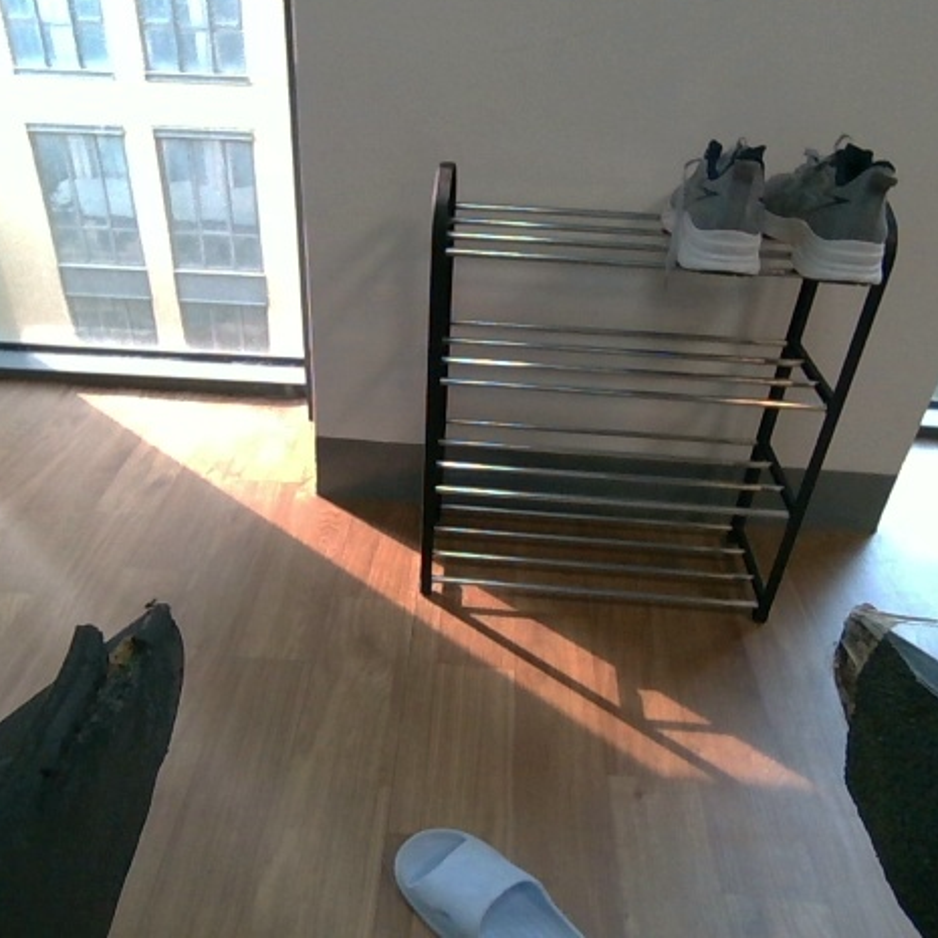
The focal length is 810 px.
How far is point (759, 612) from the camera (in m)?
1.07
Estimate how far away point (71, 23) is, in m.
1.45
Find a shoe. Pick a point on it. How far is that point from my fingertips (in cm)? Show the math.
Where the fingertips would meet: at (498, 633), depth ≈ 10.2 cm
Shoe: at (826, 206), depth ≈ 75.4 cm
Forward = object depth - fingertip depth = 75.4 - 10.2 = 65.2 cm
Right of the fingertips ≈ 36.7 cm
Down from the fingertips ≈ -26.5 cm
Straight-line distance = √(forward² + right² + down²) = √(65.2² + 36.7² + (-26.5)²) = 79.4 cm
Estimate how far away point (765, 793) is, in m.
0.87
